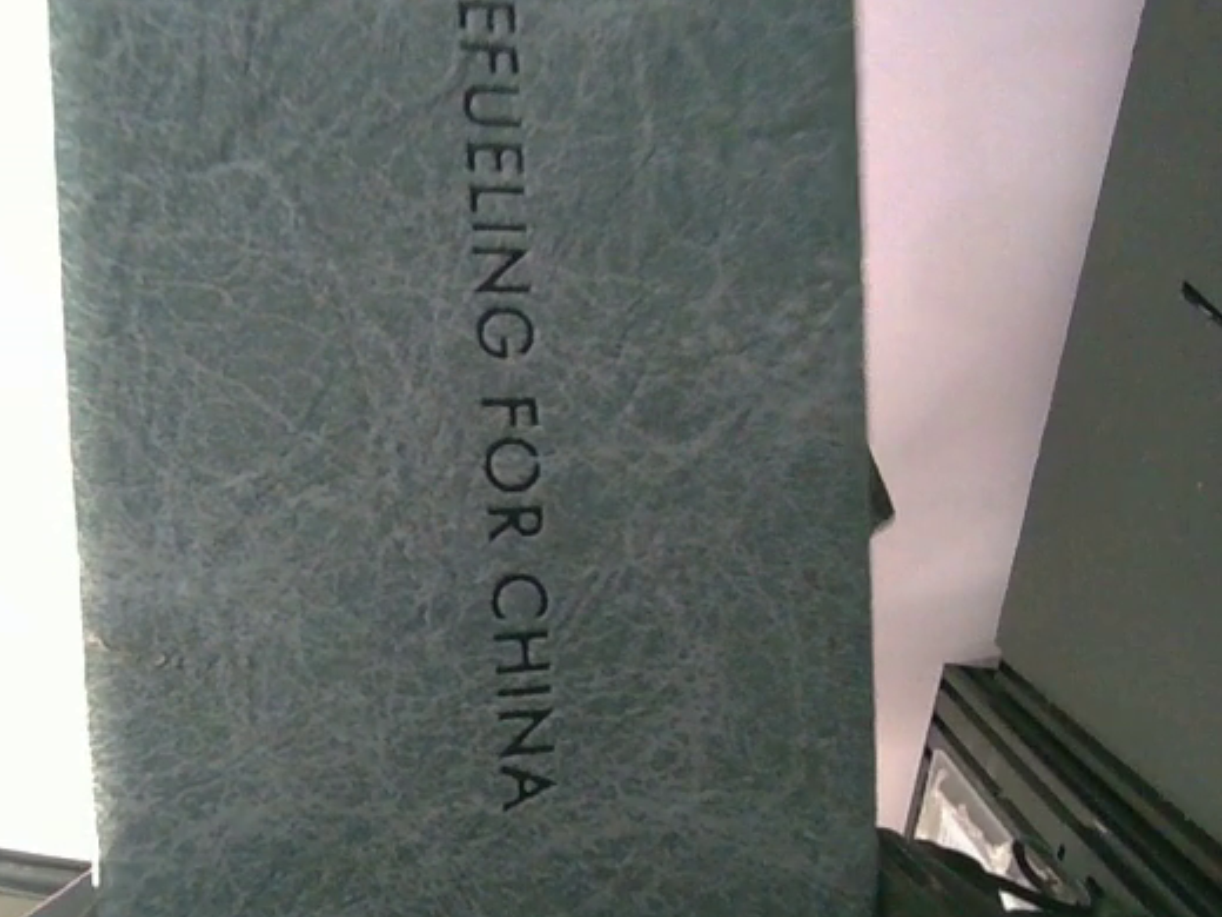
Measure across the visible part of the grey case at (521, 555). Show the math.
Real size ≈ 7.2 cm
Opposite edges: (84, 564), (866, 549)
Size in the image = √((866 − 84)² + (564 − 549)²) = 782 px
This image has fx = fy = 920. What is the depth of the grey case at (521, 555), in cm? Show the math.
Depth = focal length × real size / size in the image = 920 × 7.2 / 782 = 8.5 cm
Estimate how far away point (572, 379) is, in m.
0.084
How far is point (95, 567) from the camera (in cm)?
7.9
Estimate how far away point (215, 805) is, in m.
0.080
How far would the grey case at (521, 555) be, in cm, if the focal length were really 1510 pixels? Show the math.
Depth = focal length × real size / size in the image = 1510 × 7.2 / 782 = 13.9 cm
